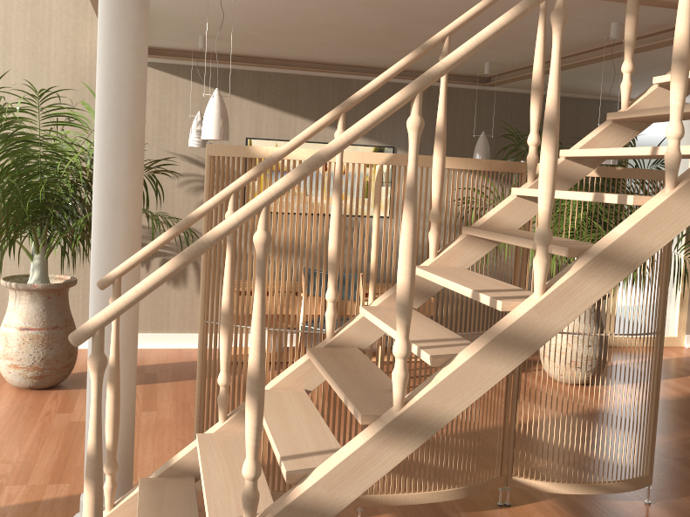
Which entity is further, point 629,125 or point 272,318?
point 272,318

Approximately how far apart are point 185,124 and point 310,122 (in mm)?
1062

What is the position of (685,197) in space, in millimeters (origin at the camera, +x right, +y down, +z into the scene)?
(1045, -188, 2369)

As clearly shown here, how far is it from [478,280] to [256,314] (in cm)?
101

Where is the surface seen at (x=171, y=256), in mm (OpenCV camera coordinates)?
(-1456, -16, 6495)

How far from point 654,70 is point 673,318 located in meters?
3.16

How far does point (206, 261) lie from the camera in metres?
3.40

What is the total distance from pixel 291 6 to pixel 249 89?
2185 millimetres

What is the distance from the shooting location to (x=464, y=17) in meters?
3.11

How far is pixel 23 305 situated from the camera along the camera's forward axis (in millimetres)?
5062

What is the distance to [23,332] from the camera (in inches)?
198

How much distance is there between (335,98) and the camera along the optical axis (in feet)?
21.8

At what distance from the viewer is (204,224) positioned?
3.38m

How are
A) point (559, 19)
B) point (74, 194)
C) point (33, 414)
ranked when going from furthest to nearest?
point (74, 194)
point (33, 414)
point (559, 19)

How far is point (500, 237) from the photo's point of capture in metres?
2.84

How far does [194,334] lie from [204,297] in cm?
329

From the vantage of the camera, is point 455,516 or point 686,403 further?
point 686,403

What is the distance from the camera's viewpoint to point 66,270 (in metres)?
6.32

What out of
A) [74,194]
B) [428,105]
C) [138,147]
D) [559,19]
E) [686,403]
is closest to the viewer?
[559,19]

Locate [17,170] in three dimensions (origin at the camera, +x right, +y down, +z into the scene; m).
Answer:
(-2.15, -0.58, 5.08)

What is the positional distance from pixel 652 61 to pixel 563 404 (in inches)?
95.8

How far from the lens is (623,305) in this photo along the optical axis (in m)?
7.58

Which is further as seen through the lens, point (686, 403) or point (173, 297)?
point (173, 297)
